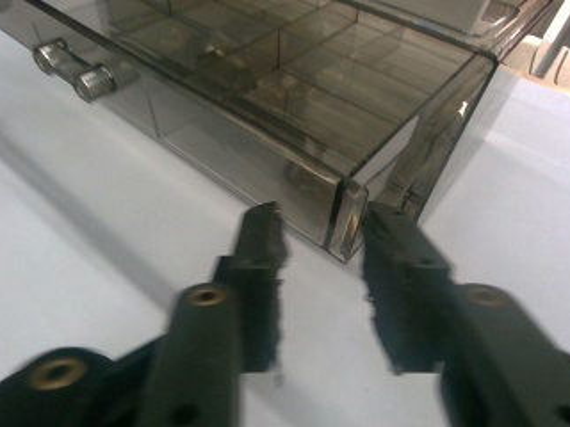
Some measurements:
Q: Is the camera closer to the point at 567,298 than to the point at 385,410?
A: No
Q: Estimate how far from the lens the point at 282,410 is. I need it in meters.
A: 0.146 m
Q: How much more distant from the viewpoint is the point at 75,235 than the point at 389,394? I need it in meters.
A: 0.040 m
